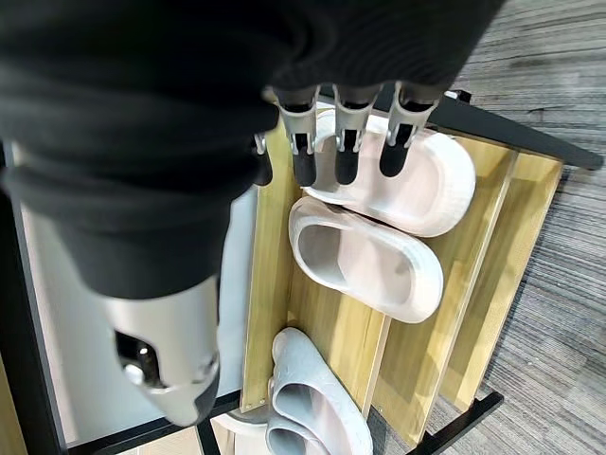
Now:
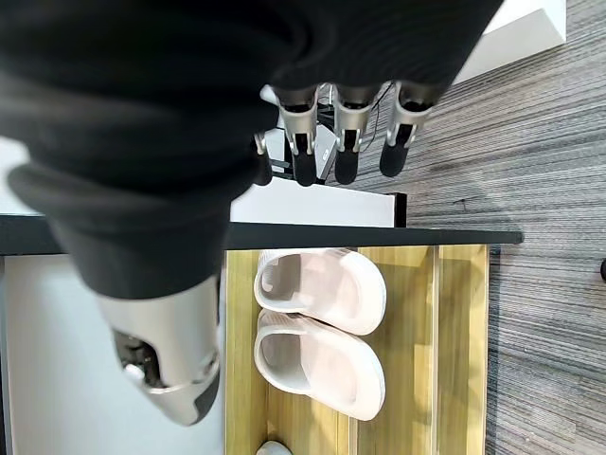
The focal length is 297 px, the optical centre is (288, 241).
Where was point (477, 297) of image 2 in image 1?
[530, 222]
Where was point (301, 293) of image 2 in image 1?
[350, 185]
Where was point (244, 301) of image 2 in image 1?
[277, 192]
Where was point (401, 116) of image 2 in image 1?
on the gripper
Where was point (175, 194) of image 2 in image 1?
on the gripper
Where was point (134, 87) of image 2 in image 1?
on the gripper
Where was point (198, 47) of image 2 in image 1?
on the gripper
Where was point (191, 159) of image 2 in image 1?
on the gripper
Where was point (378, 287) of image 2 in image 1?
[467, 181]
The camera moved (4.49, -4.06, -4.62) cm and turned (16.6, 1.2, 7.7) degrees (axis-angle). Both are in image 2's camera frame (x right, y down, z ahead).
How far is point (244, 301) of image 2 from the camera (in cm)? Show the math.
Match in image 1: (277, 192)
Lens distortion: small
With the camera's turn undone = (277, 192) rotated by (-16.6, -1.2, -7.7) degrees = (270, 281)
Disparity in x = 270 - 244 = 26 px
Pixels from centre = 270 - 288 = -18 px
Depth = (focal length * move right - pixels from centre * move ahead) / disparity = (297 * 4.49 - (-18) * (-4.62)) / 26 = (1333.53 - 83.16) / 26 = 1250.37 / 26 = 48.1 cm
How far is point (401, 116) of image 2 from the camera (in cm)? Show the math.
Match in image 1: it moves with the camera, so can't triangulate
Estimated depth: about 13.8 cm
